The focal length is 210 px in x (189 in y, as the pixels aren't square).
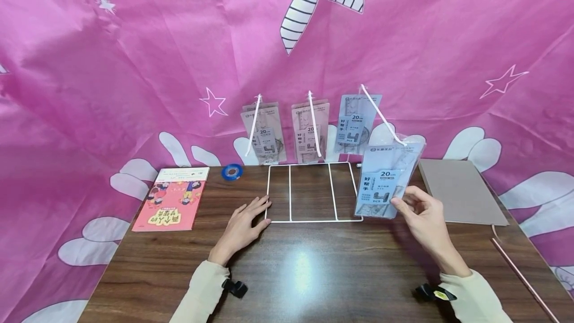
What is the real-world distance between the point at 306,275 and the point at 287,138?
0.379 meters

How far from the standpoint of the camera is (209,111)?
49.3 cm

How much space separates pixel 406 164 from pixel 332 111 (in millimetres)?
237

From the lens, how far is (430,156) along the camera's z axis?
2.024 ft

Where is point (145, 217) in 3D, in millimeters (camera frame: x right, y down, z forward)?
(-386, 174, 579)

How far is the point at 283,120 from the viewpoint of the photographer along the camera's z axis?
532 millimetres

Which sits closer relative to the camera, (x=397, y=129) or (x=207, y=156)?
(x=397, y=129)

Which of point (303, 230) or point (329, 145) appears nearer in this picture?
point (303, 230)

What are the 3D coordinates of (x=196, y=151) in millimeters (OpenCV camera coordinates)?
(-263, -36, 630)

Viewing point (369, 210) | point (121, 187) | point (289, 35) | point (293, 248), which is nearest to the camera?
point (289, 35)

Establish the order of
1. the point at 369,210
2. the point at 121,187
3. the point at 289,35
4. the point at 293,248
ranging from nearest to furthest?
the point at 289,35, the point at 369,210, the point at 293,248, the point at 121,187

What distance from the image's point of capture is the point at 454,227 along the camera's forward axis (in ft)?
1.679

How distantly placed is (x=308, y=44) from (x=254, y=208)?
422 millimetres

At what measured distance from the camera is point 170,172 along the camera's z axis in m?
0.691

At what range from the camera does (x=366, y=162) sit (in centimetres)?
35.6

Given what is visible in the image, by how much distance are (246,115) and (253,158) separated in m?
0.232

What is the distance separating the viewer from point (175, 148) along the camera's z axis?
0.633 m

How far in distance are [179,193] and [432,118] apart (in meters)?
0.721

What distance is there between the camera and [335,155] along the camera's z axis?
633mm

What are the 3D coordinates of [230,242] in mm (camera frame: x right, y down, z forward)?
(-116, 199, 459)

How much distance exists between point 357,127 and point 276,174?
0.285 metres

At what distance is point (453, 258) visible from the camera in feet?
1.156
